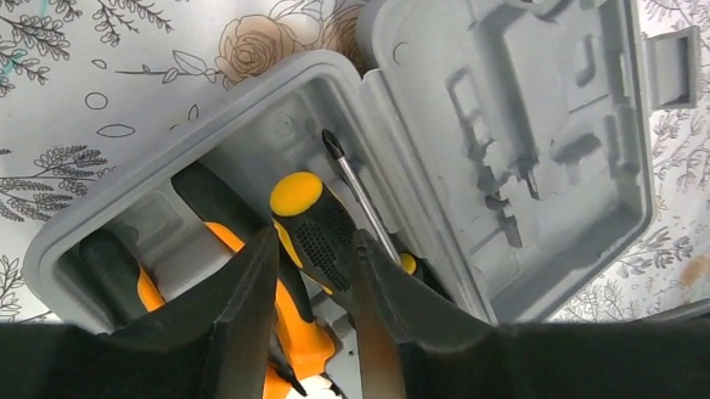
Does the shallow grey plastic tray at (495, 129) lie closer than 20 cm to the tips of the claw? Answer in JSON.

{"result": true}

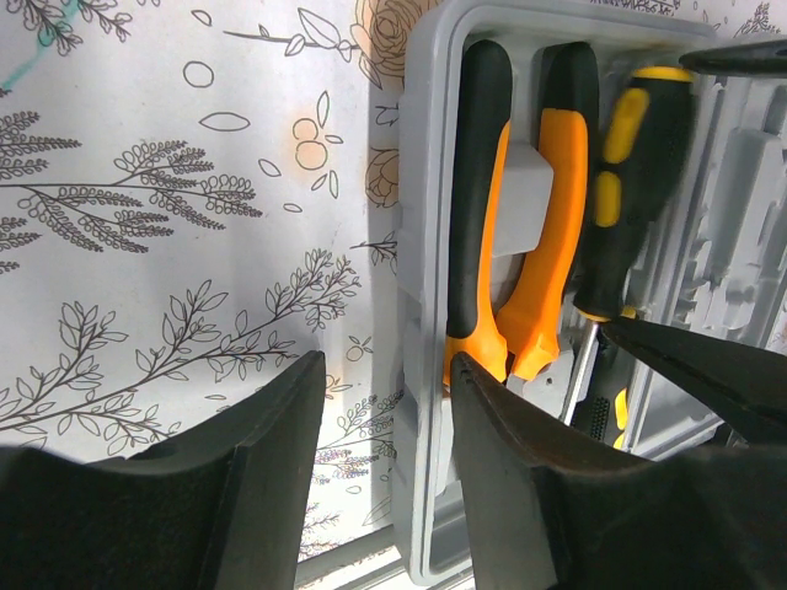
Does the shallow grey plastic tray at (419, 504) lie closer than 2.3 cm to the tips of the claw? Answer in JSON.

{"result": false}

